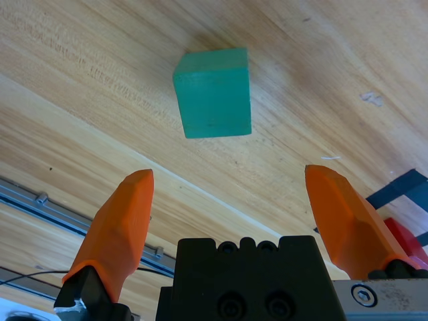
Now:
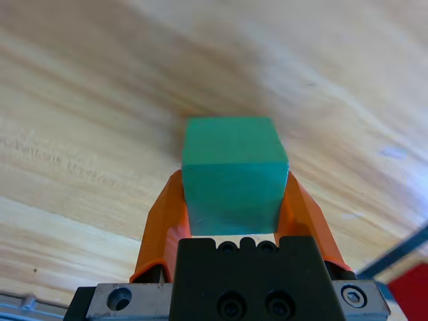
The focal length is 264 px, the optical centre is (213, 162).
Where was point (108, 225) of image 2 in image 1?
[117, 133]
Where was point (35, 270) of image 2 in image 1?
[50, 169]
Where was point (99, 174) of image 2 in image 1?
[116, 81]
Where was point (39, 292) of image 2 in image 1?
[51, 192]
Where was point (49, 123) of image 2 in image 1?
[80, 25]
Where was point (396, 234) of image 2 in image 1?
[369, 186]
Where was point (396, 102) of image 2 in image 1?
[380, 48]
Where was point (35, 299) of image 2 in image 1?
[47, 198]
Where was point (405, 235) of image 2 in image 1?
[378, 188]
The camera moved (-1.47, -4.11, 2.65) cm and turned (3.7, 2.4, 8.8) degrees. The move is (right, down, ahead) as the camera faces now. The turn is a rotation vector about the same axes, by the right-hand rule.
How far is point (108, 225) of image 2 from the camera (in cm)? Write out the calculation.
In image 1: (117, 133)
Lens distortion: small
Without the rotation = (117, 133) rotated by (-3.7, -2.4, -8.8) degrees = (103, 166)
Disparity in y = 166 − 225 = -59 px
Pixels from centre = 166 − 162 = 4 px
Depth = (focal length × move down − pixels from centre × move ahead) ÷ disparity = (264 × (-4.11) − 4 × 2.65) ÷ (-59) = (-1085.04 − 10.6) ÷ (-59) = -1095.64 ÷ (-59) = 18.6 cm
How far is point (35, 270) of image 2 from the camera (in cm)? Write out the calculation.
In image 1: (50, 169)
Lens distortion: small
Without the rotation = (50, 169) rotated by (-3.7, -2.4, -8.8) degrees = (38, 213)
Disparity in y = 213 − 270 = -57 px
Pixels from centre = 213 − 162 = 51 px
Depth = (focal length × move down − pixels from centre × move ahead) ÷ disparity = (264 × (-4.11) − 51 × 2.65) ÷ (-57) = (-1085.04 − 135.15) ÷ (-57) = -1220.19 ÷ (-57) = 21.4 cm
